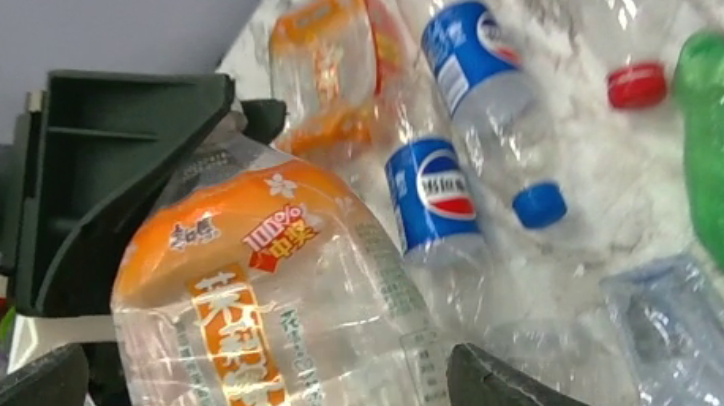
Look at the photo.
With x increasing rightward, is the step dx from the image centre to the blue cap near (539,206) positive?
A. yes
B. no
Answer: A
If this image were split down the middle into two tiles, which tile would lack the blue cap near (539,206), left or right?
A. right
B. left
Answer: B
With pixel rows counted downward from the top edge, which has the larger row number, the blue-capped bottle near (497,109) or the blue cap near (539,206)?
A. the blue-capped bottle
B. the blue cap
Answer: B
To centre the blue-capped bottle near (497,109), which direction would be productive to pan, left or right?
A. right
B. left
Answer: A
